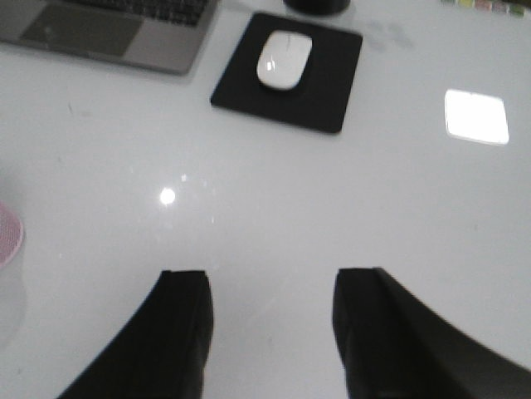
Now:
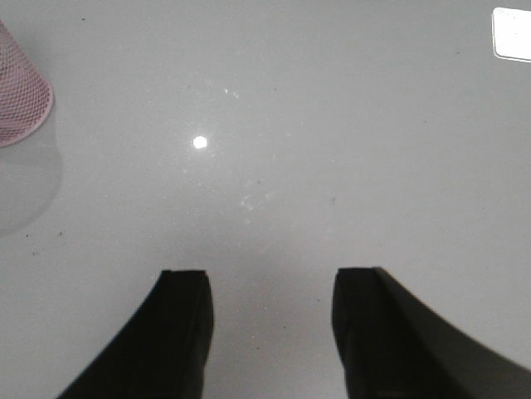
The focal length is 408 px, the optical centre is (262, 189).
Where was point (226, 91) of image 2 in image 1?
[182, 232]
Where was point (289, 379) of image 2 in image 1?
out of view
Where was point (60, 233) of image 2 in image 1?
[17, 375]
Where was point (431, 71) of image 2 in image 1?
[359, 222]
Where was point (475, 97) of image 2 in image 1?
[393, 250]
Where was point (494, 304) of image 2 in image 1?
out of view
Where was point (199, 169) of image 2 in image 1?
hidden
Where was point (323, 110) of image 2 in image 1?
[265, 255]
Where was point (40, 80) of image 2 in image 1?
[12, 220]
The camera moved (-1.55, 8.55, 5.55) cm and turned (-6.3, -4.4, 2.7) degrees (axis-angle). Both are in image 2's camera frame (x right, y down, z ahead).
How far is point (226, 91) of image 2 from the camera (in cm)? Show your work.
In image 1: (182, 232)
Lens distortion: small
Without the rotation = (182, 232) rotated by (6.3, 4.4, -2.7) degrees = (216, 190)
Parallax in y = 190 - 91 = 99 px
Pixels from centre = 190 - 189 = 1 px
Depth = (focal length * move down - pixels from centre * move ahead) / parallax = (408 * 8.55 - 1 * 5.55) / 99 = (3488.4 - 5.55) / 99 = 3482.85 / 99 = 35.2 cm
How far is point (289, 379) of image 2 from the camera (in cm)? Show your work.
In image 1: out of view, so can't triangulate
Depth: about 25.5 cm
